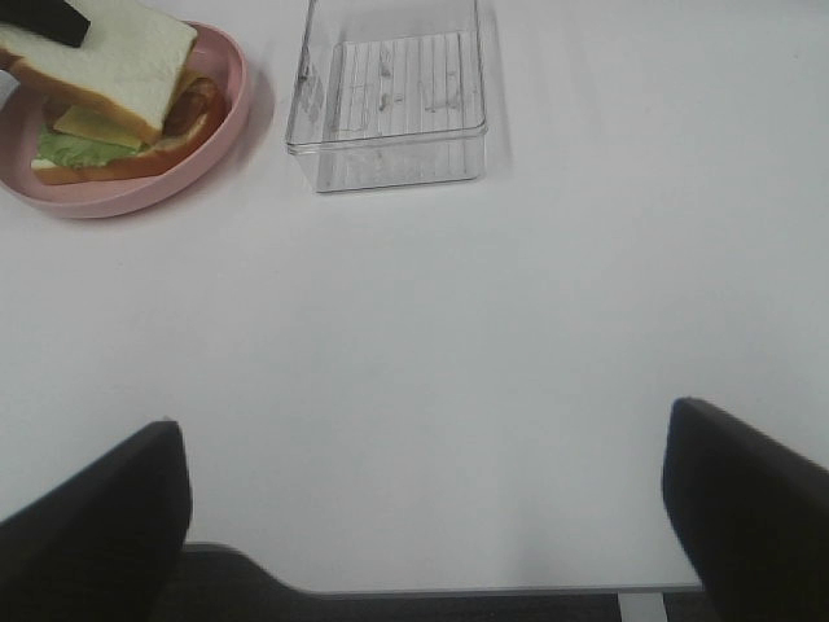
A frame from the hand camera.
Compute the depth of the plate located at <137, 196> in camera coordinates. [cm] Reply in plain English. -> The plate located at <137, 196> sits about 44.4 cm away.
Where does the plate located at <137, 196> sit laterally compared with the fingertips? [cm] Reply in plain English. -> Around 18.1 cm to the left.
